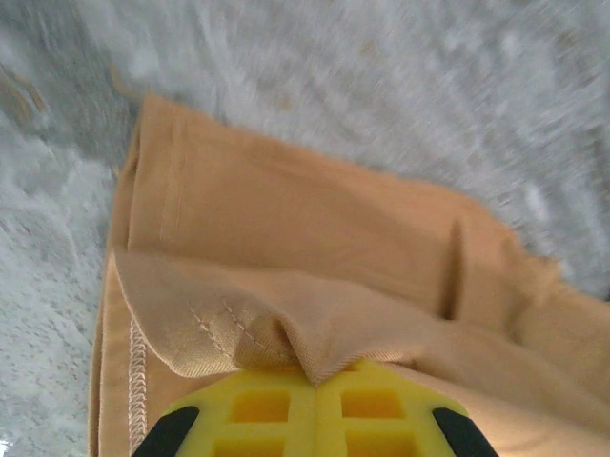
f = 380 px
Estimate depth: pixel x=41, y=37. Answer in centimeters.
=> 15.0
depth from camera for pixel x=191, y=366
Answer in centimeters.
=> 7.9
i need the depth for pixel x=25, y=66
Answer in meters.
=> 0.147
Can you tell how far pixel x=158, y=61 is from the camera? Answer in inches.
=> 6.6
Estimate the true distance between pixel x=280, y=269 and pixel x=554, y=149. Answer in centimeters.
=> 22.9
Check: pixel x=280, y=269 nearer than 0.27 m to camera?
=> yes
